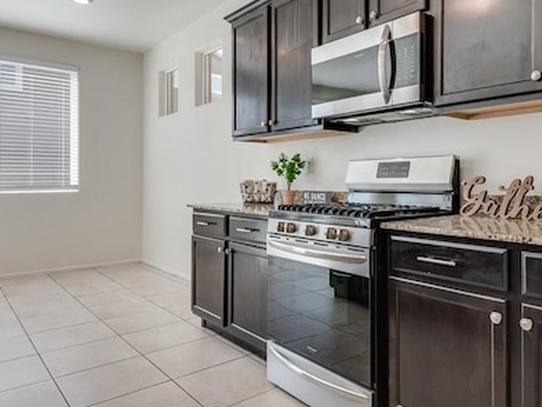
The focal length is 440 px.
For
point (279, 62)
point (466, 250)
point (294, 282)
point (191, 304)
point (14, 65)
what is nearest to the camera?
point (466, 250)

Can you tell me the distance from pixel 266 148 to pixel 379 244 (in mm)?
1984

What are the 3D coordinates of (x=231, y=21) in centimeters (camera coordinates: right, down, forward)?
(-30, -141, 340)

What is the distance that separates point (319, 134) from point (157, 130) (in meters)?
3.02

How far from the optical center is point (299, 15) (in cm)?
270

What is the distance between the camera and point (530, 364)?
54.8 inches

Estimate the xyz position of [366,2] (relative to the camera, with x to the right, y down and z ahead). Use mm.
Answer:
(500, -1058, 2230)

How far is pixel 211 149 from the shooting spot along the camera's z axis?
173 inches

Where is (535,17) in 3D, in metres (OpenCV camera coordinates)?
(1.00, -0.71, 1.54)

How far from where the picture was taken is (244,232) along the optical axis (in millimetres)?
2826

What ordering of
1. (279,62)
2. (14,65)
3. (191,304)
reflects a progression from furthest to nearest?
(14,65)
(191,304)
(279,62)

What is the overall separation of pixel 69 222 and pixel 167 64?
2177mm

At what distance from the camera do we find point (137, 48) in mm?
5641

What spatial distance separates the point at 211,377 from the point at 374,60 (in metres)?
1.95

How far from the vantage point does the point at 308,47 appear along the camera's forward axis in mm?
2651

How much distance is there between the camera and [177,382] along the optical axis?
8.38 ft

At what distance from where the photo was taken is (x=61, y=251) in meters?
5.48

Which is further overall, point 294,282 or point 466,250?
point 294,282

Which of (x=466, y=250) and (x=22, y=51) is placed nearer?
(x=466, y=250)

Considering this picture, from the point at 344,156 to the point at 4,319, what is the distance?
9.57ft

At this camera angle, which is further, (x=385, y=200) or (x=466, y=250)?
(x=385, y=200)

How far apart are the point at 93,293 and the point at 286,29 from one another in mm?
3119

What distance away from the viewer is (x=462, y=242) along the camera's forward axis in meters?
1.56
